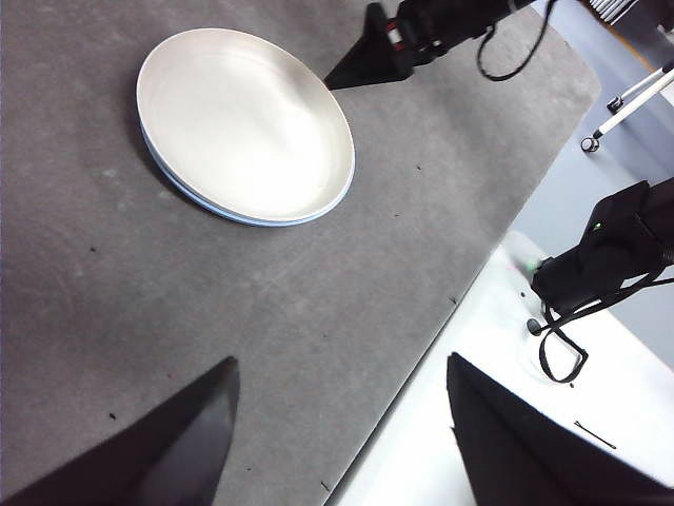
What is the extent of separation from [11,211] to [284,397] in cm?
24.0

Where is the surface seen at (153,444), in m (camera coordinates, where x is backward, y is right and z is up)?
(-0.081, -0.032, -0.032)

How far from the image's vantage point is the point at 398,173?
0.533 m

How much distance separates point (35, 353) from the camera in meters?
0.312

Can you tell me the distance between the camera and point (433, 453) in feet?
1.332

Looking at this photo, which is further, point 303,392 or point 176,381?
point 303,392

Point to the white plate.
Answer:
[248,120]

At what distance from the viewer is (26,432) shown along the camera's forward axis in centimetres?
29.2

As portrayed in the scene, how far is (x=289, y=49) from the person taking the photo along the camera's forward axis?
0.542m

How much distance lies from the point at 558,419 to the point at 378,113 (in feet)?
1.251

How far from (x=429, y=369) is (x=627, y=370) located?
0.893 feet

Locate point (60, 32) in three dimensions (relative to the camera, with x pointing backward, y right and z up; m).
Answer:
(-0.423, -0.251, 0.196)

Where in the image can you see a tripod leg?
[635,103]

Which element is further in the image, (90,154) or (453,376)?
(90,154)

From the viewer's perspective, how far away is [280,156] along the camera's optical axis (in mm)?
465

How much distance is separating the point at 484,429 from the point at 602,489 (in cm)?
2.9

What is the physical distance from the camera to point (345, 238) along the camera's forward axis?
46.4 centimetres

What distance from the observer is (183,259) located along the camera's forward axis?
15.09 inches

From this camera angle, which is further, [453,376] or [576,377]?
[576,377]
